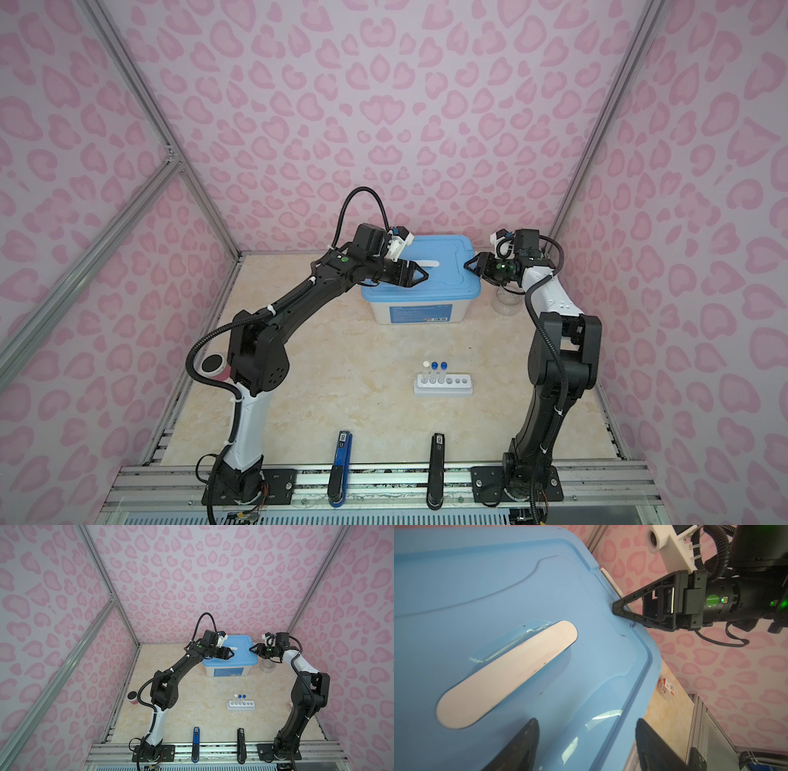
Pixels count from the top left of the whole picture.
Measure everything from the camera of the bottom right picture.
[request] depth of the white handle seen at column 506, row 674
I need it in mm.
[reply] 99 mm
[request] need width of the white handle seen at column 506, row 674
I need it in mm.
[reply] 25 mm
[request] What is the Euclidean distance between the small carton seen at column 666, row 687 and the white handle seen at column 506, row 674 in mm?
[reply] 491 mm
